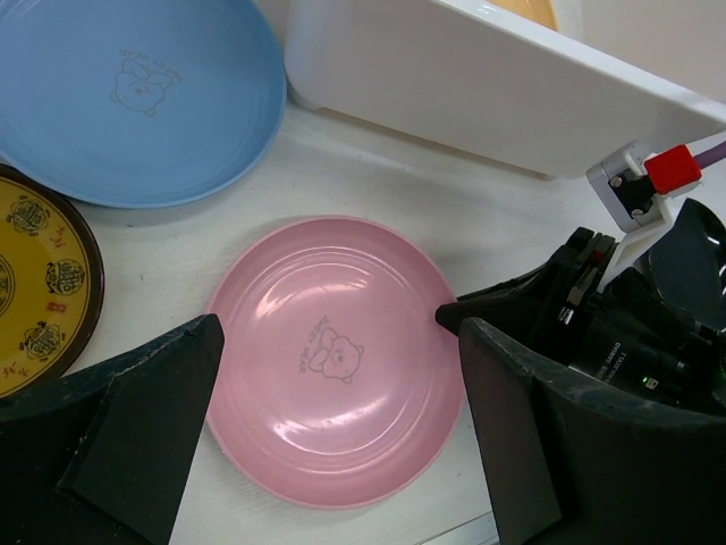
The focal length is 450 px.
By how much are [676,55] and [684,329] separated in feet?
0.90

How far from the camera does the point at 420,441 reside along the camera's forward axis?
0.33 m

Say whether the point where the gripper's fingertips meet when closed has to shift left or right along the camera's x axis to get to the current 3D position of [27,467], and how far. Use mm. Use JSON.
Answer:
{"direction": "left", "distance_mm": 42}

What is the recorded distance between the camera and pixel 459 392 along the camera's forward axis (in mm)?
336

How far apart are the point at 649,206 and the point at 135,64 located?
33.5cm

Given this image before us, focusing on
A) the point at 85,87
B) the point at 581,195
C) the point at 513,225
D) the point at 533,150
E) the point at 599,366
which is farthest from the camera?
the point at 581,195

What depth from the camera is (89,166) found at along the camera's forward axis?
0.29m

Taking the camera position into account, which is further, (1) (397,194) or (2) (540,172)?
(2) (540,172)

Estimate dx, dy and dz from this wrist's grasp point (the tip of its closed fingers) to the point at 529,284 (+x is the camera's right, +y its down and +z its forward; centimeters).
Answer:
(11.2, -1.2, 12.2)

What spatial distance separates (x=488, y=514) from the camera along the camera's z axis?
35.4 centimetres

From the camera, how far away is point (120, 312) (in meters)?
0.28

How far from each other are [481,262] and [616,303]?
149mm

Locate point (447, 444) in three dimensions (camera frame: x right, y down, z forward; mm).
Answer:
(74, 133, 351)

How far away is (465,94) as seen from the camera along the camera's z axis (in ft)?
0.96

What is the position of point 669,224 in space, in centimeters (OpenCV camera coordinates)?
(15.6, -2.6, 21.8)

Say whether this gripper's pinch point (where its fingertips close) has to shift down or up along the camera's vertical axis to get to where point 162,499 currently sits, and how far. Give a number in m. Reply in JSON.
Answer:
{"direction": "down", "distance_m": 0.037}

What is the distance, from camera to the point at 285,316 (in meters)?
0.32

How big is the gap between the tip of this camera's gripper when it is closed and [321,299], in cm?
18.5

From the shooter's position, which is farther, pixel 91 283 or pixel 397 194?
pixel 397 194

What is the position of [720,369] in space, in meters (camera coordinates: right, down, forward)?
(0.176, 0.045, 0.211)

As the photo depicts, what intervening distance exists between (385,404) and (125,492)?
262mm

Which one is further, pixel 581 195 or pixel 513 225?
pixel 581 195

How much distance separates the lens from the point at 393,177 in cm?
37.3

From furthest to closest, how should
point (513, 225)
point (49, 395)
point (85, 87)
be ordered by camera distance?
point (513, 225) → point (85, 87) → point (49, 395)

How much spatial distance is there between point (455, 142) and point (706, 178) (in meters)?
0.38

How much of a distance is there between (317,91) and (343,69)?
4.0cm

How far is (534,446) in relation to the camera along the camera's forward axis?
0.287ft
